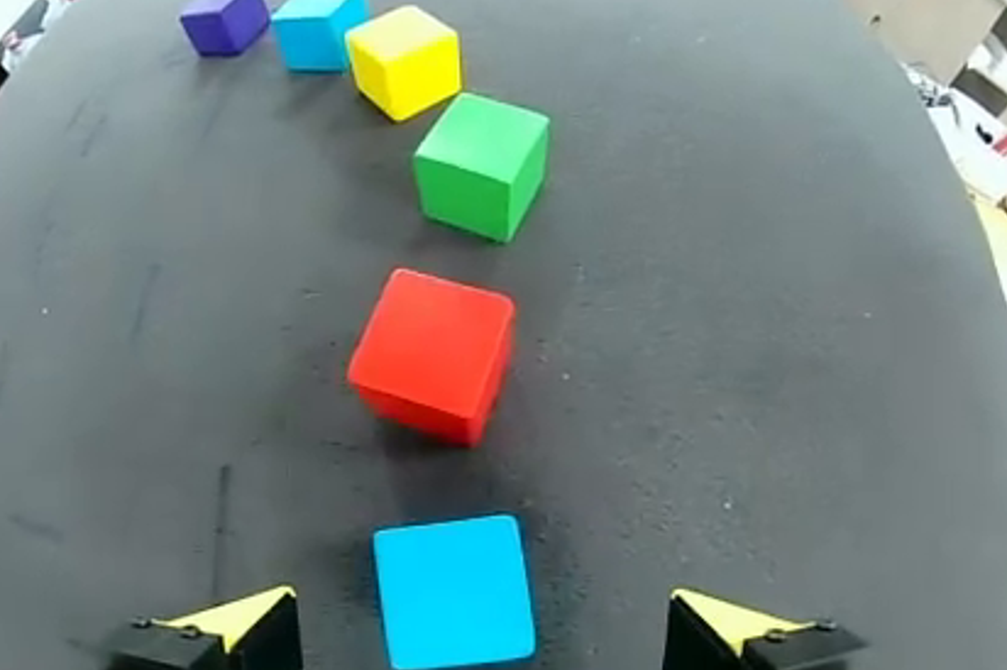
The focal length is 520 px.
The blue cube at (x=453, y=590) is roughly 3.1 cm across.
